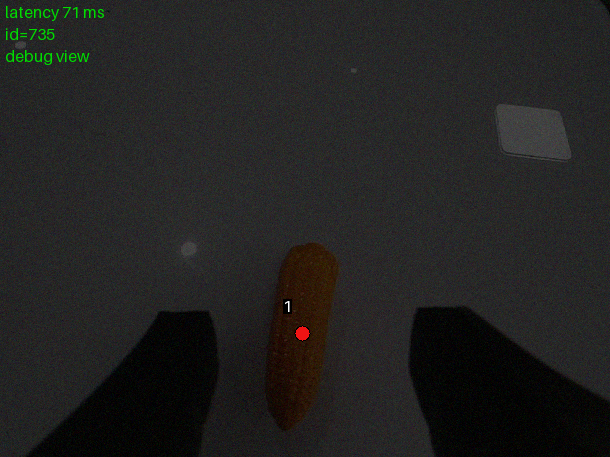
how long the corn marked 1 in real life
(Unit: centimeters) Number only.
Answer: 13.8
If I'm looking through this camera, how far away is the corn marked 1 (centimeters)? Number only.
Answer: 33.2
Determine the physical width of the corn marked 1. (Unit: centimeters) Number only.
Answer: 4.2
